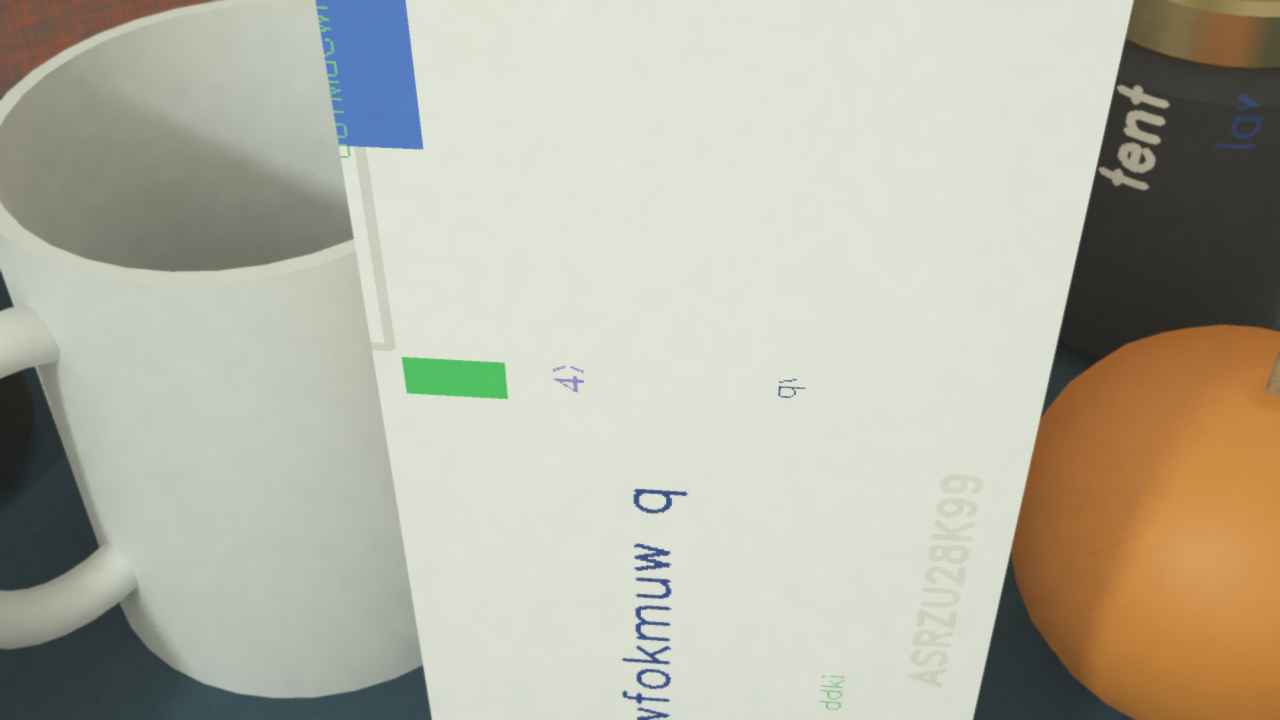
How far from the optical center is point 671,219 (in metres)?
0.161

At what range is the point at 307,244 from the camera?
0.327 meters

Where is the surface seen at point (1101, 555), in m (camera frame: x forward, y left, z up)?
(0.256, -0.075, -0.032)

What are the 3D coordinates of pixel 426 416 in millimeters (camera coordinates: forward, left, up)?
(183, 25, -7)

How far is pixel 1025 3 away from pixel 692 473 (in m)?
0.069

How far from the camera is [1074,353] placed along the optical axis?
36.6 centimetres

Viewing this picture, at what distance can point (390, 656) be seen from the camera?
0.965ft

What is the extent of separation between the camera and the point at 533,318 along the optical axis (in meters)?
0.172

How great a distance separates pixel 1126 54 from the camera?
315 mm

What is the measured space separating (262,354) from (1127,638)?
5.71 inches

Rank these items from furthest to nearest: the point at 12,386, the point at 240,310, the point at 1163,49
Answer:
the point at 12,386
the point at 1163,49
the point at 240,310

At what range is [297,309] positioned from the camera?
0.773 ft

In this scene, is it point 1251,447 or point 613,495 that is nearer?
point 613,495

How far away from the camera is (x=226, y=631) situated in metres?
0.284

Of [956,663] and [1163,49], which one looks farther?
[1163,49]

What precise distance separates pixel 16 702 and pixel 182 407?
3.47 inches

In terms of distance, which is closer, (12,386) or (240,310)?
(240,310)

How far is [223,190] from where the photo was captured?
0.313m

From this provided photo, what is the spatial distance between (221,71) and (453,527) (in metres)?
0.138

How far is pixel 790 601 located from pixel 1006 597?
0.413ft

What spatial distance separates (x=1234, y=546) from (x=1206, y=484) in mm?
10

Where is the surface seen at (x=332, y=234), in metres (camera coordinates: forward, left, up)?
(0.325, 0.064, 0.026)

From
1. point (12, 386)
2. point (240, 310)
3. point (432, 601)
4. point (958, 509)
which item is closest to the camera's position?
point (958, 509)
